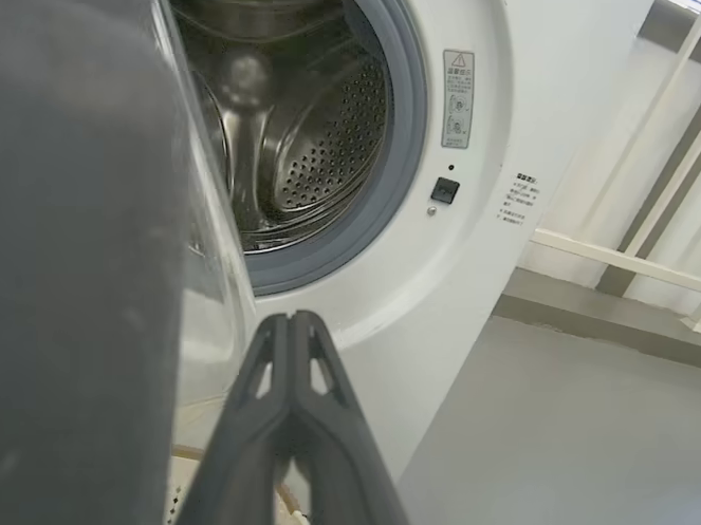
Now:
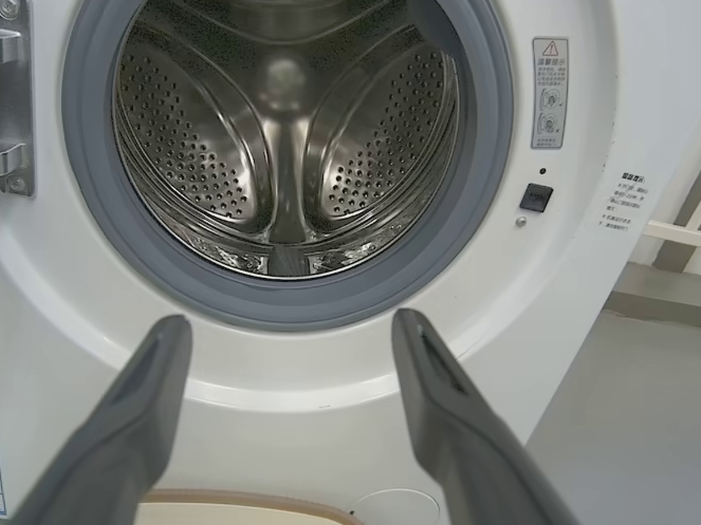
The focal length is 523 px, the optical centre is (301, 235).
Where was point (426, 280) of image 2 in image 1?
[349, 257]
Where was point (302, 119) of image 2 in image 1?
[261, 114]
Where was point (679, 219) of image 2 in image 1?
[621, 246]
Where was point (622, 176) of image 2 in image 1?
[516, 177]
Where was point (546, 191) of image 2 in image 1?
[453, 185]
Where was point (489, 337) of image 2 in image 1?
[400, 313]
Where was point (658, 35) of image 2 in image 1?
[548, 56]
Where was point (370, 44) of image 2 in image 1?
[328, 51]
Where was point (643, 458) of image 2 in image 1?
[559, 459]
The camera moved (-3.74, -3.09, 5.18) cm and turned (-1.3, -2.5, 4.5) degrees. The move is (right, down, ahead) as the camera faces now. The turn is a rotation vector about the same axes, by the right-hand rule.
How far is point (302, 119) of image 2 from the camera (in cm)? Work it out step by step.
Same point in image 1: (261, 114)
Lens distortion: small
With the camera's turn undone = (261, 114) rotated by (1.3, 2.5, -4.5) degrees = (274, 104)
Disparity in x = 274 − 302 = -28 px
Pixels from centre = 274 − 301 = -27 px
Depth = (focal length × move right − pixels from centre × move ahead) / disparity = (523 × (-3.74) − (-27) × 5.18) / (-28) = (-1956.02 − (-139.86)) / (-28) = -1816.16 / (-28) = 64.9 cm
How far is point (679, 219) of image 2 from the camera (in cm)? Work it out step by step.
Same point in image 1: (621, 246)
Lens distortion: too large to triangulate
Depth by eye ≈ 125.6 cm
